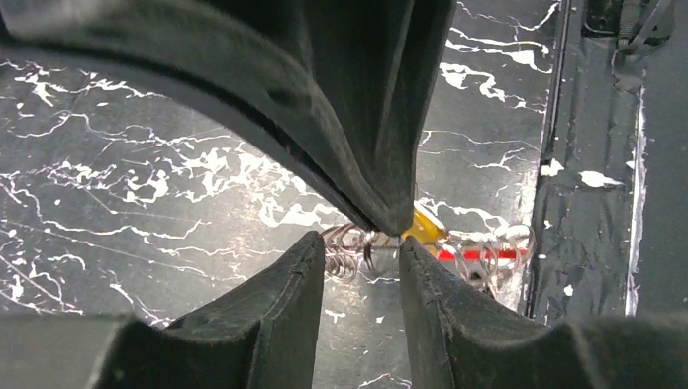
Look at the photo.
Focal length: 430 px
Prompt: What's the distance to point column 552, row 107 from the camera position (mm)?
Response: 346 millimetres

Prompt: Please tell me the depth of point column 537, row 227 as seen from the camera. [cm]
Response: 32.1 centimetres

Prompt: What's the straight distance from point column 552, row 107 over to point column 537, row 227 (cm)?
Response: 10.4 centimetres

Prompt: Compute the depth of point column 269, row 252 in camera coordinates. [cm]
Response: 35.4 centimetres

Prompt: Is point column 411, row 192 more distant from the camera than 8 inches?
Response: no

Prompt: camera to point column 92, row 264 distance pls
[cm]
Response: 38.1 centimetres

